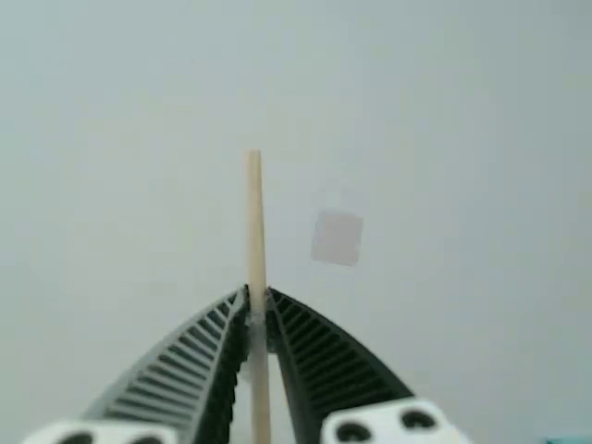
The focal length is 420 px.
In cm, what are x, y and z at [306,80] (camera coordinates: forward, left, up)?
(45.8, -1.2, 15.5)

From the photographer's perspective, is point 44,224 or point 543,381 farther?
point 543,381

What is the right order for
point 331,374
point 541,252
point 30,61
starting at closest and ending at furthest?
point 331,374
point 30,61
point 541,252

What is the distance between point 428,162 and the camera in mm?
471

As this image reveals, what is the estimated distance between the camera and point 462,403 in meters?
0.48

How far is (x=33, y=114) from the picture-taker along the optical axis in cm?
42.7

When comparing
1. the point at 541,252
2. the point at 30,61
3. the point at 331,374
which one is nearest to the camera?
the point at 331,374

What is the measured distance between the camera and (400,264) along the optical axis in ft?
1.54

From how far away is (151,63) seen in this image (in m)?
0.44

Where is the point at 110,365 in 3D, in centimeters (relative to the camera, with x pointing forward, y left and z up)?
(42.7, 18.8, -14.5)

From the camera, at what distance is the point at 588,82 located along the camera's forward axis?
48.6 cm

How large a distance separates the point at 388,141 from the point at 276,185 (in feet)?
0.44

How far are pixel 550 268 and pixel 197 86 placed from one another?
0.45 metres

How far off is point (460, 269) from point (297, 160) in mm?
223

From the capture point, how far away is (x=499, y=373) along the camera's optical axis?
0.48 metres

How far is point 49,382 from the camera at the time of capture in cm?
41.6

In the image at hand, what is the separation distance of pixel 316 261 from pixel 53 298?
274 mm

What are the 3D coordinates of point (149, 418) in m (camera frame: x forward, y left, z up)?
(0.077, 0.027, -0.036)

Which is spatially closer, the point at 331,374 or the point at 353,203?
the point at 331,374

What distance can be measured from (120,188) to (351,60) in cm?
28.4

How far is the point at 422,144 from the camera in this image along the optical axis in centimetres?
47.0

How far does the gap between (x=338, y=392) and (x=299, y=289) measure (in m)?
0.37
